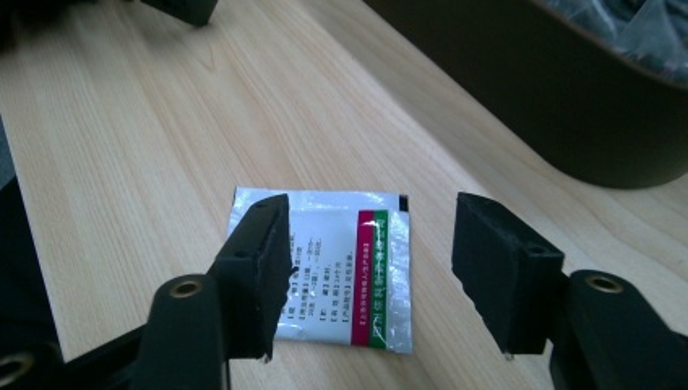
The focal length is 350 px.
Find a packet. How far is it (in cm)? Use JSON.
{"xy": [348, 307], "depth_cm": 14.4}
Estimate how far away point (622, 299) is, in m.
0.062
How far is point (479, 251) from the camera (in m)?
0.085
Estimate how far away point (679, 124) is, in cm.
11.4
